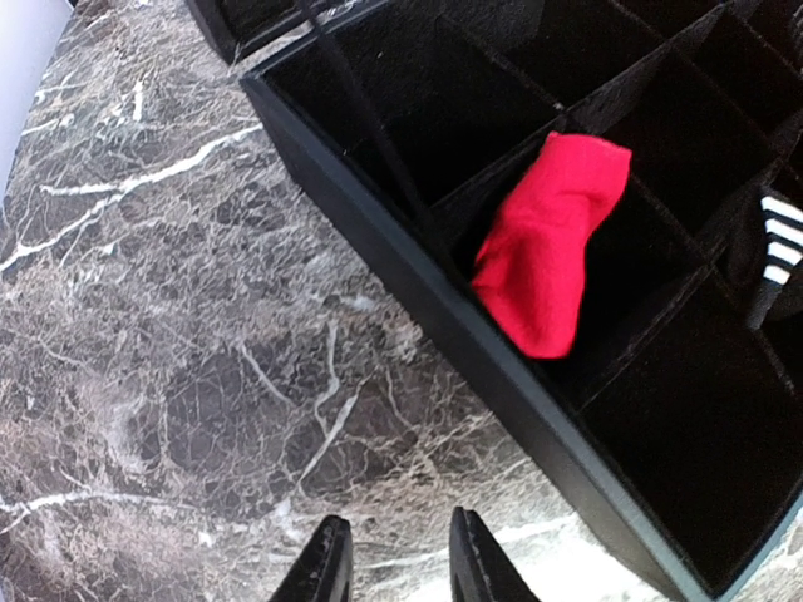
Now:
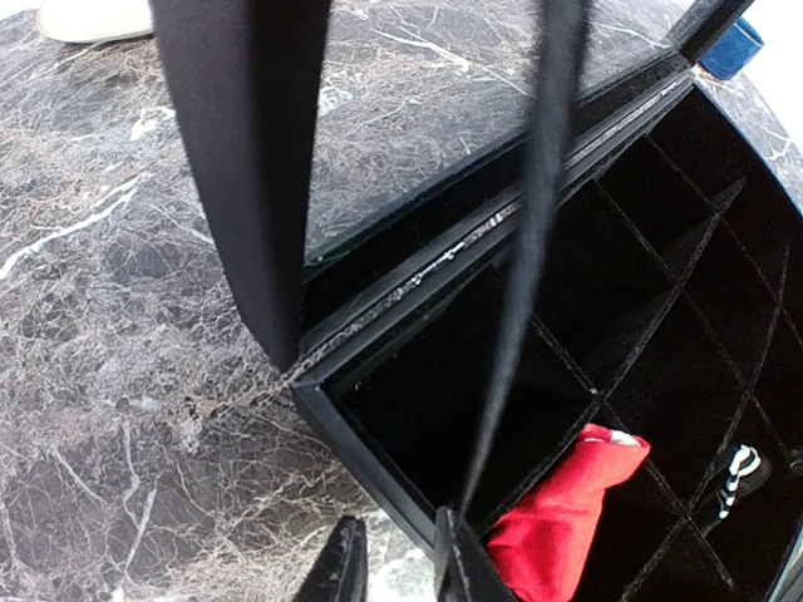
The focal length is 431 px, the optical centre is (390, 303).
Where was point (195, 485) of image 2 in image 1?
[403, 396]
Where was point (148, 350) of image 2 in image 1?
hidden
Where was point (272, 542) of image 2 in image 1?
[476, 467]
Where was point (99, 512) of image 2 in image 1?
[283, 415]
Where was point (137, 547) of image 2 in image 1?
[320, 457]
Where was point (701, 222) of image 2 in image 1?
out of view
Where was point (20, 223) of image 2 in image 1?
[219, 114]
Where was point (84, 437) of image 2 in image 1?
[280, 332]
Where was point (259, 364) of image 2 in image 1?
hidden
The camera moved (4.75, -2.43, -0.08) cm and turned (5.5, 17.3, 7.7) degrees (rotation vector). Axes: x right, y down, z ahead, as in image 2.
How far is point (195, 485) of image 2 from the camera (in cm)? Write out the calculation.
Same point in image 1: (403, 396)
Lens distortion: too large to triangulate
Depth ≈ 16.9 cm
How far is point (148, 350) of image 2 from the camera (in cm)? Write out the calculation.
Same point in image 1: hidden, so can't triangulate
Depth ≈ 18.5 cm
